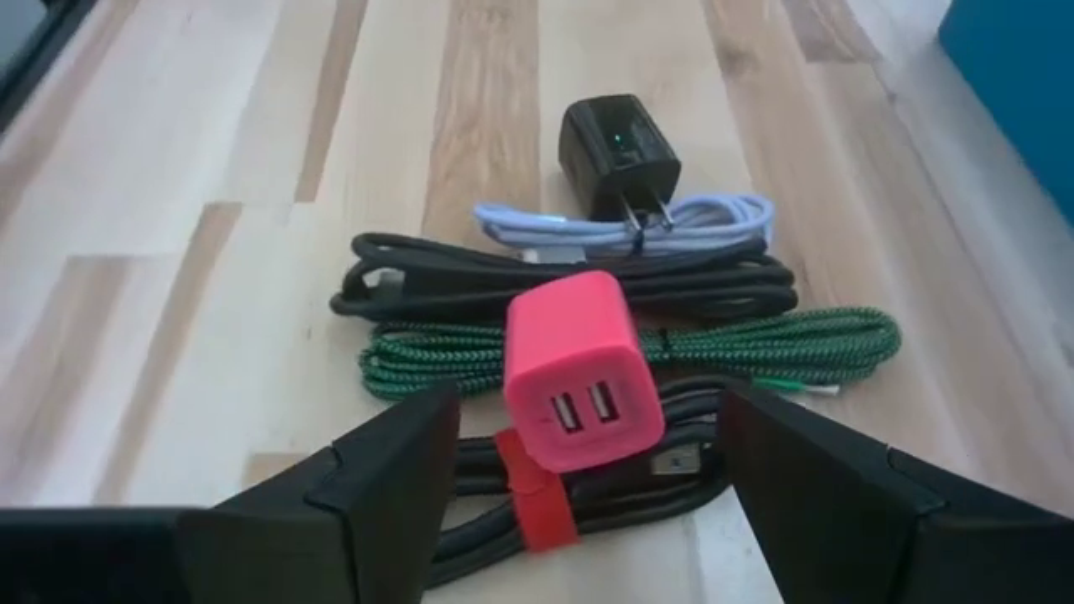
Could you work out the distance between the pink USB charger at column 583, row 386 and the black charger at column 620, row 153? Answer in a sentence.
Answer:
From the pink USB charger at column 583, row 386 to the black charger at column 620, row 153 it is 3.9 inches.
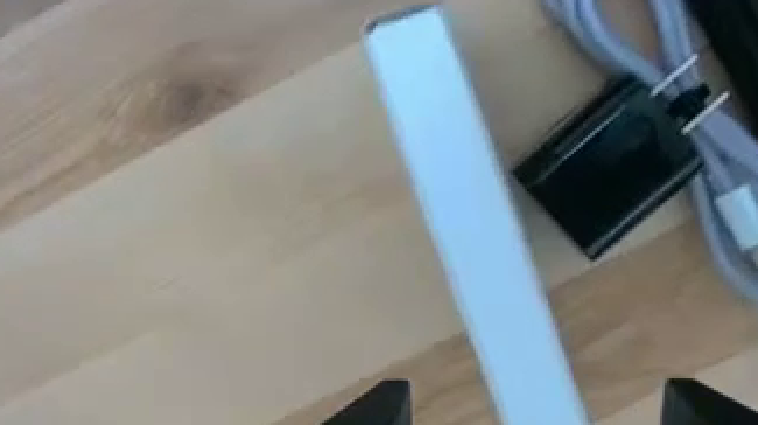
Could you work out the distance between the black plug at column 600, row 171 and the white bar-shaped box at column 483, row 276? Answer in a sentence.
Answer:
From the black plug at column 600, row 171 to the white bar-shaped box at column 483, row 276 it is 2.5 inches.
